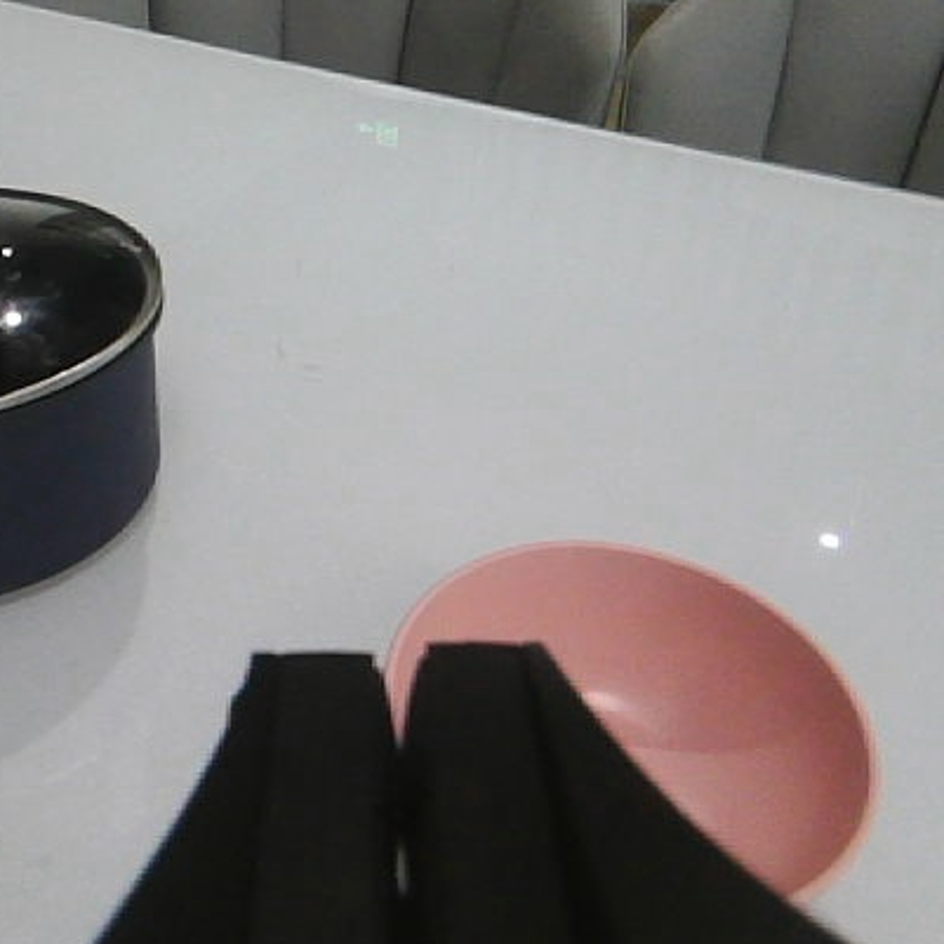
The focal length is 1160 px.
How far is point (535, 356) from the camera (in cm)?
58.9
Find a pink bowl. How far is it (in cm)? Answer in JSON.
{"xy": [705, 683], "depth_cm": 37.0}
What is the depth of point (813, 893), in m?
0.289
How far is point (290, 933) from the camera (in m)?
0.067
